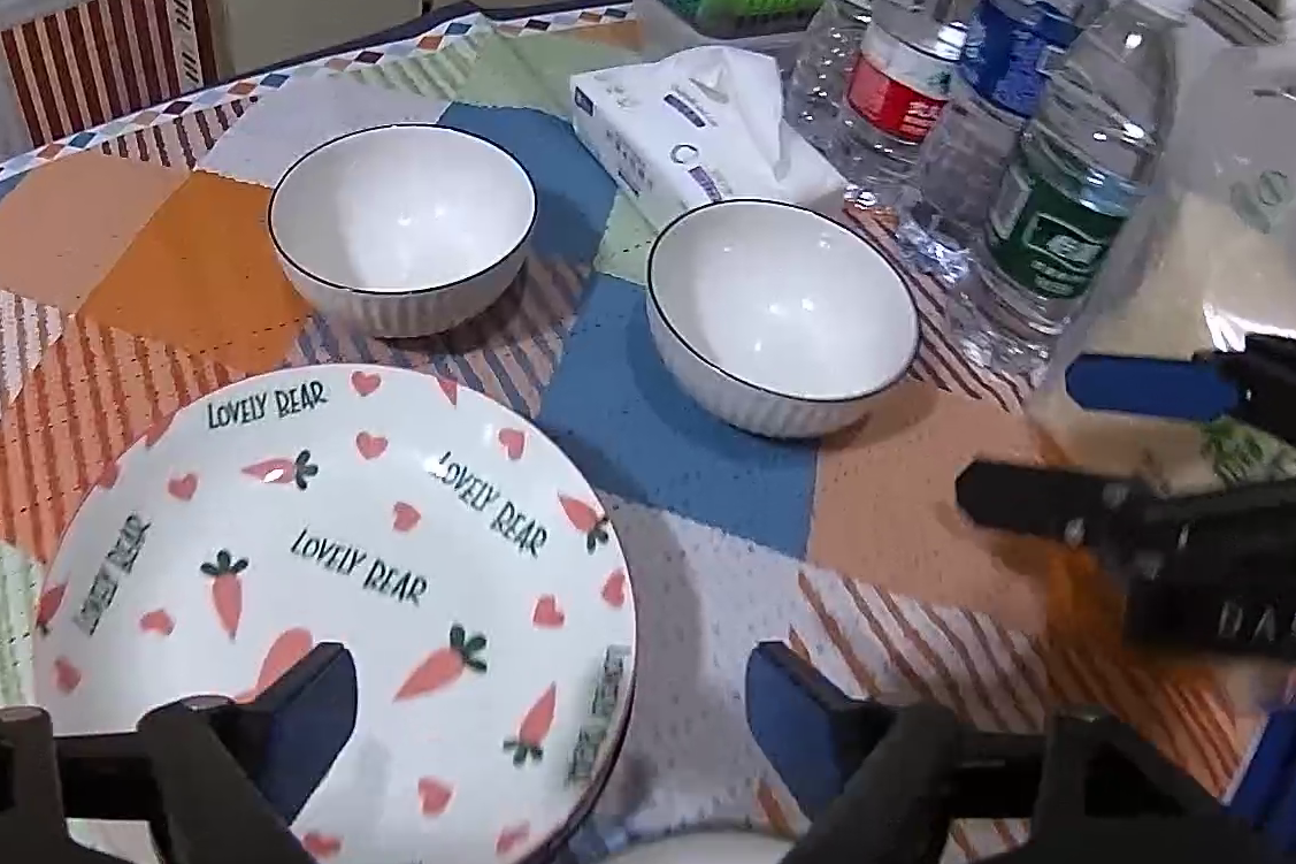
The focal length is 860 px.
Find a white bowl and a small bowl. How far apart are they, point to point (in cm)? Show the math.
White bowl: pixel (776, 315), depth ≈ 38.7 cm
Small bowl: pixel (400, 232), depth ≈ 40.8 cm
Gap in the image plane ≈ 18.4 cm
Depth gap = 40.8 − 38.7 = 2.1 cm
Straight-line distance = √(gap in the image plane² + depth gap²) = √(18.4² + 2.1²) = 18.5 cm
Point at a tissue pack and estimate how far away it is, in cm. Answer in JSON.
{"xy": [688, 128], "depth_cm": 40.9}
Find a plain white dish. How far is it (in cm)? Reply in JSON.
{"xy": [726, 861], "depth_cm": 20.6}
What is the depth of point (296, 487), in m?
0.31
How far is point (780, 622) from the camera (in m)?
0.32
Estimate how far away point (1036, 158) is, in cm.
31.8
